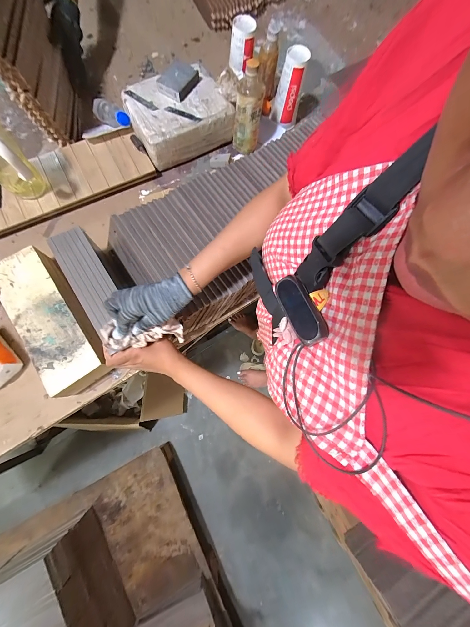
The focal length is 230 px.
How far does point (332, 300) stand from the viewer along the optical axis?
0.21 metres

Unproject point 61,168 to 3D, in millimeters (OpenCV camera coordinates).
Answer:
(-491, -409, 662)

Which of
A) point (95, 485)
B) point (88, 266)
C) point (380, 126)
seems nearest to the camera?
point (380, 126)

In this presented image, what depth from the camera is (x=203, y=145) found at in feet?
2.30

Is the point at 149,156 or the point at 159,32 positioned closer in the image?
the point at 149,156

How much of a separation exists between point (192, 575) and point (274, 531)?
1.512 ft

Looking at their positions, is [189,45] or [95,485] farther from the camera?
[95,485]

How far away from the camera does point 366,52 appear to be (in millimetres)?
854

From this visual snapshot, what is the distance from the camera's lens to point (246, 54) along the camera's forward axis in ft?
2.12

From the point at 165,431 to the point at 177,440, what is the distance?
0.08 metres

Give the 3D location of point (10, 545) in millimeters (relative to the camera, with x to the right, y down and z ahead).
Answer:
(-988, 1022, 1034)

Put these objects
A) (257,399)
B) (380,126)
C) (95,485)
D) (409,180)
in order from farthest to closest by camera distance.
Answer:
1. (95,485)
2. (257,399)
3. (380,126)
4. (409,180)

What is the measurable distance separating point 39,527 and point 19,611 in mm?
394

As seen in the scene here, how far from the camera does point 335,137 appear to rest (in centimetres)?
23.2

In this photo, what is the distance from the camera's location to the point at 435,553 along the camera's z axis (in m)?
0.14

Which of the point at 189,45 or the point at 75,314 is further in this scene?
the point at 189,45

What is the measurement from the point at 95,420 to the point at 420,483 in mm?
1312

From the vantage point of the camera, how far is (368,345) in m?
0.17

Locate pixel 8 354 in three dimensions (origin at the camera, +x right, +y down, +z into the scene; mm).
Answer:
(-487, 88, 505)

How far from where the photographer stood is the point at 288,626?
1241mm

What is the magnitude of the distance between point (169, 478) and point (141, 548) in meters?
0.30

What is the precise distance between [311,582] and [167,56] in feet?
7.95

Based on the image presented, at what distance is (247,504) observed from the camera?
50.42 inches
